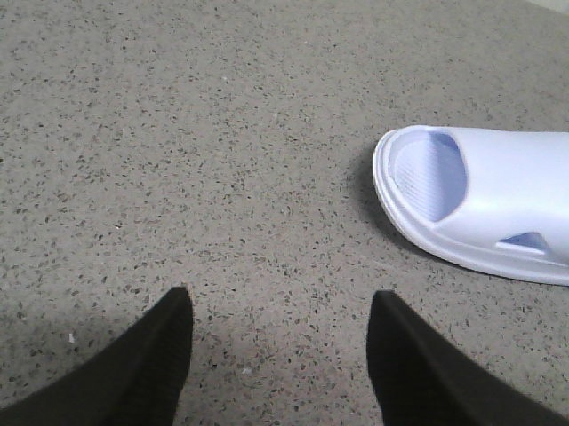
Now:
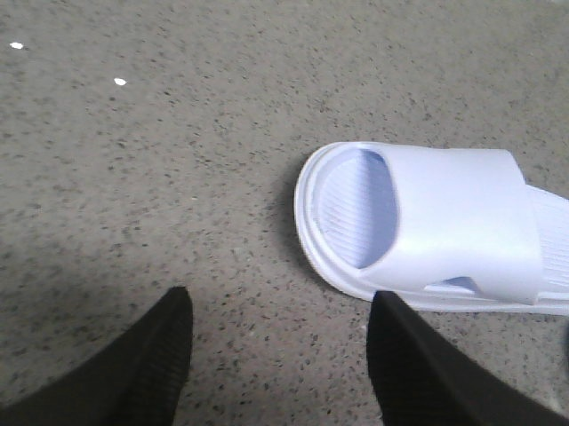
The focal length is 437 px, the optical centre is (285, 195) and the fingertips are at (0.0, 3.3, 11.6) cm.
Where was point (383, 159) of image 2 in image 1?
[451, 137]
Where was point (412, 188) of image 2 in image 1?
[480, 158]
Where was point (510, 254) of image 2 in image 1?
out of view
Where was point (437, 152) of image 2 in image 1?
[503, 133]
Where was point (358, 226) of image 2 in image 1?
[430, 192]
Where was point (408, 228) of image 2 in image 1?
[477, 188]
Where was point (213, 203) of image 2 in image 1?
[301, 172]
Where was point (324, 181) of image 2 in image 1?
[397, 151]
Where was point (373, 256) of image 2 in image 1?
[445, 213]
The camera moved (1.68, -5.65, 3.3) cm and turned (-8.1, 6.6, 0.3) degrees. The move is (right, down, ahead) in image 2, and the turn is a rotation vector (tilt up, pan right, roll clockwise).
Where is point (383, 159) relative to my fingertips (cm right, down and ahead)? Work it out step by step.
In image 1: (451, 137)
Lens distortion: small
Corrected for the turn = (451, 137) rotated by (8.1, -6.6, -0.3) degrees = (399, 75)
Shift in y = 75 − 159 = -84 px
Pixels from centre = 75 − 195 = -120 px
Depth = (focal length × move down − pixels from centre × move ahead) ÷ shift = (437 × (-5.65) − (-120) × 3.3) ÷ (-84) = (-2469.05 − (-396)) ÷ (-84) = -2073.05 ÷ (-84) = 24.7 cm
Right of the camera = (x − centre x) × depth ÷ focal length = (383 − 285) × 24.7 ÷ 437 = 5.5 cm
Down from the camera = (y − centre y) × depth ÷ focal length = (159 − 195) × 24.7 ÷ 437 = -2.0 cm
From the fingertips = (right, down, depth) − fingertips = (5.5, -2.0, 24.7) − (0.0, 3.3, 11.6) = (5.5, -5.3, 13.1) cm
If I closed now, would that point be between the fingertips? no
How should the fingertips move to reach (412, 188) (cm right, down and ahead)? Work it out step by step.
In image 1: (480, 158)
Lens distortion: small
Corrected for the turn = (480, 158) rotated by (8.1, -6.6, -0.3) degrees = (425, 97)
Shift in y = 97 − 188 = -91 px
Pixels from centre = 97 − 195 = -98 px
Depth = (focal length × move down − pixels from centre × move ahead) ÷ shift = (437 × (-5.65) − (-98) × 3.3) ÷ (-91) = (-2469.05 − (-323.4)) ÷ (-91) = -2145.65 ÷ (-91) = 23.6 cm
Right of the camera = (x − centre x) × depth ÷ focal length = (412 − 285) × 23.6 ÷ 437 = 6.9 cm
Down from the camera = (y − centre y) × depth ÷ focal length = (188 − 195) × 23.6 ÷ 437 = -0.4 cm
From the fingertips = (right, down, depth) − fingertips = (6.9, -0.4, 23.6) − (0.0, 3.3, 11.6) = (6.9, -3.7, 12.0) cm
If I closed now, would that point be between the fingertips? no
